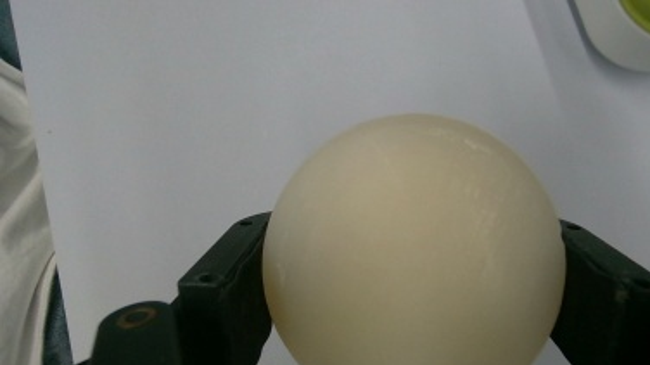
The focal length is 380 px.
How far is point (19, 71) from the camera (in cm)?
24.5
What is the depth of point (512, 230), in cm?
7.1
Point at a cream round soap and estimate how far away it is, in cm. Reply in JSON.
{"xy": [414, 256], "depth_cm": 7.0}
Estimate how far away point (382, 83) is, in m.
0.146
